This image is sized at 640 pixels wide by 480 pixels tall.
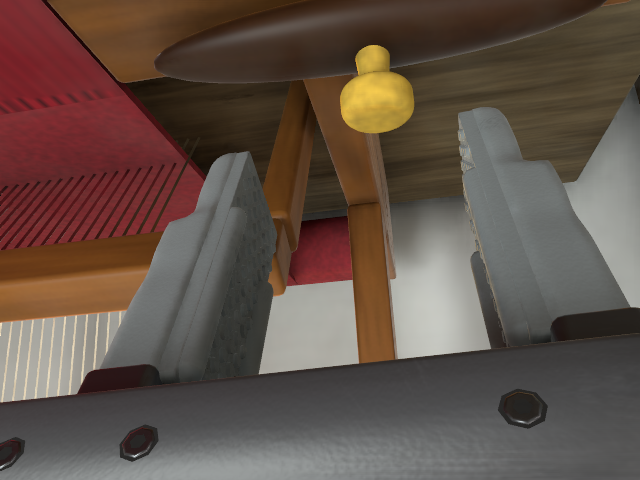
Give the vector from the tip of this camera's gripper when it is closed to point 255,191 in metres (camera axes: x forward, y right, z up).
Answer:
(-0.005, -0.027, -0.004)

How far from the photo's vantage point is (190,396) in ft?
0.231

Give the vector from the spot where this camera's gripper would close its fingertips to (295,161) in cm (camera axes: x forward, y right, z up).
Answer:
(9.3, -2.1, 1.7)

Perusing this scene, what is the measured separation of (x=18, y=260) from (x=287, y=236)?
10.4cm

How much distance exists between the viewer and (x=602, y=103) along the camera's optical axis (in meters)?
0.461

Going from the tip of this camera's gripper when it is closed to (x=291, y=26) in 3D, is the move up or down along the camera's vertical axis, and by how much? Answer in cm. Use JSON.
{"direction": "up", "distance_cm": 4.7}

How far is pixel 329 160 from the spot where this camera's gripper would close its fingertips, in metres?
0.383

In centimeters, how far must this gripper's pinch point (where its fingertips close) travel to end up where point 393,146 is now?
36.9

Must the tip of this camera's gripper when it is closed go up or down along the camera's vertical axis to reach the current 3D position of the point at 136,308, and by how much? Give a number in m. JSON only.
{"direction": "down", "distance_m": 0.029}

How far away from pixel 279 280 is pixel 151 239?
0.174 feet

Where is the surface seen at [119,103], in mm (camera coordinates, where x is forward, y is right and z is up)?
(234, -82, 56)

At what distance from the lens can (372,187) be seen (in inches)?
13.71

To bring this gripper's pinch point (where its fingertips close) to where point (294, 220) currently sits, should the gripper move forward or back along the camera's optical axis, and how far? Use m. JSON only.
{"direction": "forward", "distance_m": 0.070}

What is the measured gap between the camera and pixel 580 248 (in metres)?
0.090

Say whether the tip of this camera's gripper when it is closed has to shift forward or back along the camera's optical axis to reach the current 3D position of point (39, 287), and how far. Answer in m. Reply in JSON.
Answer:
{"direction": "forward", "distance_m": 0.055}

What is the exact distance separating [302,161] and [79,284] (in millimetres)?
107

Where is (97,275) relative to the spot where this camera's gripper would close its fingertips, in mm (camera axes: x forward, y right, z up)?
(51, -90, -29)

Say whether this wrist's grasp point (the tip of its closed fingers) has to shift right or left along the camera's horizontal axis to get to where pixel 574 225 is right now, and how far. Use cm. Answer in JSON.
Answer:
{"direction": "right", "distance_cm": 3.2}

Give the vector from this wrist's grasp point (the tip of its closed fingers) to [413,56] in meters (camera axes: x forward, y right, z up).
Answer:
(0.027, 0.019, 0.041)

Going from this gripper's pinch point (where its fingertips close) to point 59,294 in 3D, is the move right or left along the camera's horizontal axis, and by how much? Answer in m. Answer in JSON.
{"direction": "left", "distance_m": 0.106}
